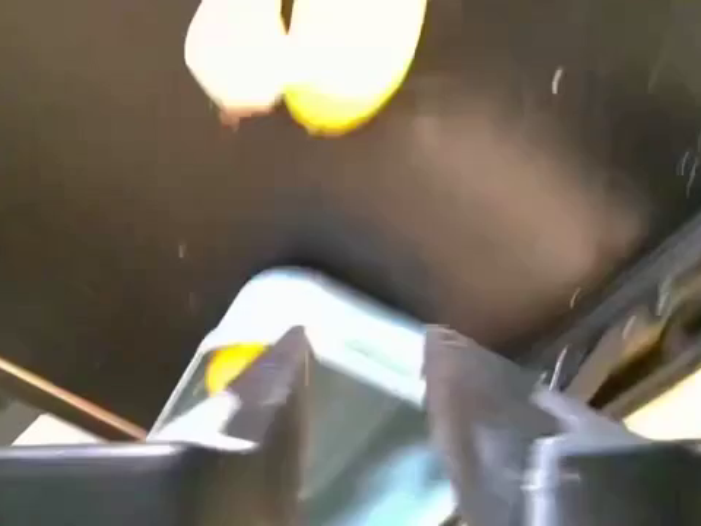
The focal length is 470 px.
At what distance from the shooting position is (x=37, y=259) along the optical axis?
0.821 feet

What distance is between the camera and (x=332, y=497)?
304 mm

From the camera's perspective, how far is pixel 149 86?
211 mm

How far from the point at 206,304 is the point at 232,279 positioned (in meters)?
0.02

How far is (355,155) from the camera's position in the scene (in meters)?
0.23

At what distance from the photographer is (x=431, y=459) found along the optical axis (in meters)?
0.24

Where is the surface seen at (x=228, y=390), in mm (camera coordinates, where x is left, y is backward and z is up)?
(19, -71, -19)

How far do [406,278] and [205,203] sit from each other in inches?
4.51

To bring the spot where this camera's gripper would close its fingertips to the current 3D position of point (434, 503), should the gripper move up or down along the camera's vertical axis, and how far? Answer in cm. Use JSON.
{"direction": "down", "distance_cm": 10.2}

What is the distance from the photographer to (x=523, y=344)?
286 millimetres

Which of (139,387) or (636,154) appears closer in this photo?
(636,154)

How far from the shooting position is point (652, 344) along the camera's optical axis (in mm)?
270

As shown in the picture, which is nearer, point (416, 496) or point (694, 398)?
point (416, 496)

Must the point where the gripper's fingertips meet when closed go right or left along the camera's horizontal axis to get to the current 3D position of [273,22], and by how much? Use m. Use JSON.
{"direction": "left", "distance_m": 0.034}

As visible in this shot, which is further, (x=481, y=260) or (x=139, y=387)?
(x=139, y=387)

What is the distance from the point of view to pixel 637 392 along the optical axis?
0.945 ft

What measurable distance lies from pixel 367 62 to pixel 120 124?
0.12 metres

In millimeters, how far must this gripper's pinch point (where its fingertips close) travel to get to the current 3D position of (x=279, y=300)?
113

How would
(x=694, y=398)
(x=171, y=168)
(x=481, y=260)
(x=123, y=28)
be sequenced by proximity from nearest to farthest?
1. (x=123, y=28)
2. (x=171, y=168)
3. (x=481, y=260)
4. (x=694, y=398)

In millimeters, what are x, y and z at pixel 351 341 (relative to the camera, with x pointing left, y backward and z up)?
(0, -211, -35)

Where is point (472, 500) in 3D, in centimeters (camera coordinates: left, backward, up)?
(-2.0, -8.0, -4.0)

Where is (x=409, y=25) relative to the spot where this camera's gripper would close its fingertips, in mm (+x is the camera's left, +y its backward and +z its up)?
(-16, -65, 106)

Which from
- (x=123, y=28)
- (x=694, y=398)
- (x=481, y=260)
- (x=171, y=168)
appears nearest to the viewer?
(x=123, y=28)

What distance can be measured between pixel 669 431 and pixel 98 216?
36.6 centimetres

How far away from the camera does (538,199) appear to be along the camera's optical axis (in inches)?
9.58

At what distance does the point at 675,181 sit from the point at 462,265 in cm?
11.1

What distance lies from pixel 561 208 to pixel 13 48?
0.27 m
